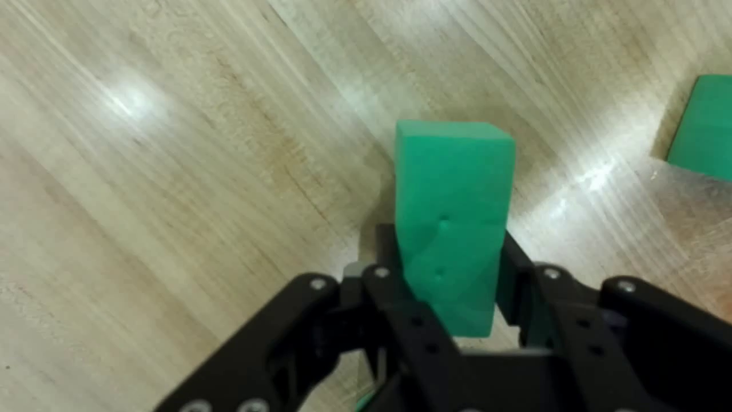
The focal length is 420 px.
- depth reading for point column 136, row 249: 0.208 m
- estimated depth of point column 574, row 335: 0.091 m
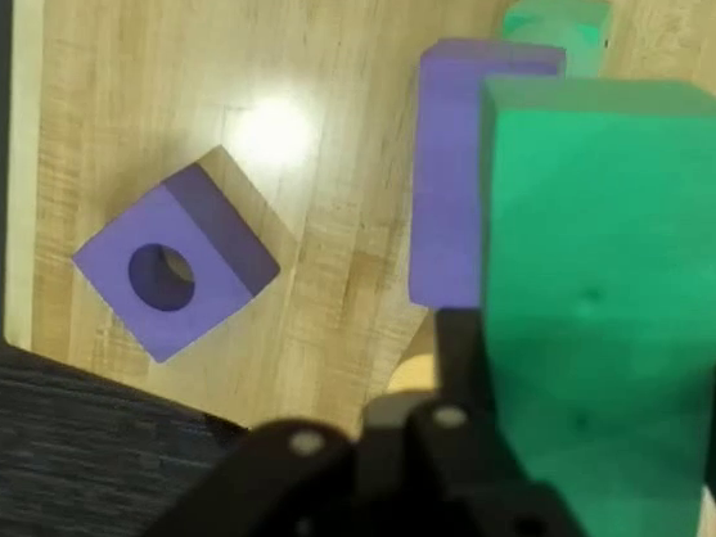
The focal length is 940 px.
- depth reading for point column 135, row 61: 0.495 m
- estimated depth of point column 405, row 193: 0.474 m
